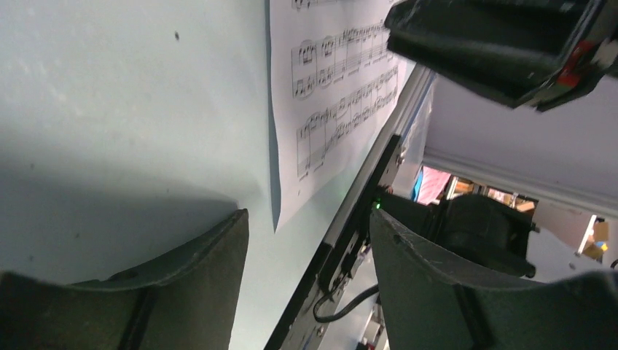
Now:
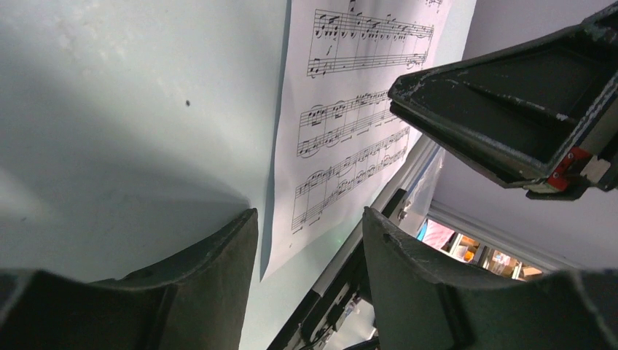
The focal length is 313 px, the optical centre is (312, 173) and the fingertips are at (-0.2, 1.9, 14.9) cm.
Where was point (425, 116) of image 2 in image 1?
[426, 38]
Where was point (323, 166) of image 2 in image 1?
[320, 107]
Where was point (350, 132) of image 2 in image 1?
[341, 71]
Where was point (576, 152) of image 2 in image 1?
[583, 46]
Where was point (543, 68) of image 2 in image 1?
out of view
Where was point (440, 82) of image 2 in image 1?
[435, 2]
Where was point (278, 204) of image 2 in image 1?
[282, 150]
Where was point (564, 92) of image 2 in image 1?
out of view
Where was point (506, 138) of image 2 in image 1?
[511, 42]
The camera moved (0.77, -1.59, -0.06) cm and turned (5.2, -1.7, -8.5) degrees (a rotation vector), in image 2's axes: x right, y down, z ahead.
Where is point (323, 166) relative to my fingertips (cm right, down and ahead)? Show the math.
In image 1: (320, 107)
Lens distortion: small
With the camera's turn undone = (320, 107) rotated by (-5.2, 1.7, 8.5) degrees = (337, 139)
Disparity in y = 139 - 166 = -27 px
Pixels from centre = 139 - 173 = -34 px
Depth = (focal length * move down - pixels from centre * move ahead) / disparity = (313 * (-1.59) - (-34) * (-0.06)) / (-27) = (-497.67 - 2.04) / (-27) = -499.71 / (-27) = 18.5 cm
Right of the camera = (x - centre x) * depth / focal length = (323 - 312) * 18.5 / 313 = 0.7 cm
Down from the camera = (y - centre y) * depth / focal length = (166 - 173) * 18.5 / 313 = -0.4 cm
From the fingertips = (right, down, depth) - fingertips = (0.7, -0.4, 18.5) - (-0.2, 1.9, 14.9) = (0.9, -2.3, 3.6) cm
Is that point where the fingertips would close? no
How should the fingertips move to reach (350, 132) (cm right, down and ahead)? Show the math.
In image 1: (341, 71)
Lens distortion: small
With the camera's turn undone = (341, 71) rotated by (-5.2, 1.7, 8.5) degrees = (362, 107)
Disparity in y = 107 - 132 = -25 px
Pixels from centre = 107 - 173 = -66 px
Depth = (focal length * move down - pixels from centre * move ahead) / disparity = (313 * (-1.59) - (-66) * (-0.06)) / (-25) = (-497.67 - 3.96) / (-25) = -501.63 / (-25) = 20.1 cm
Right of the camera = (x - centre x) * depth / focal length = (350 - 312) * 20.1 / 313 = 2.4 cm
Down from the camera = (y - centre y) * depth / focal length = (132 - 173) * 20.1 / 313 = -2.6 cm
From the fingertips = (right, down, depth) - fingertips = (2.4, -2.6, 20.1) - (-0.2, 1.9, 14.9) = (2.6, -4.5, 5.2) cm
Is that point where the fingertips would close? no
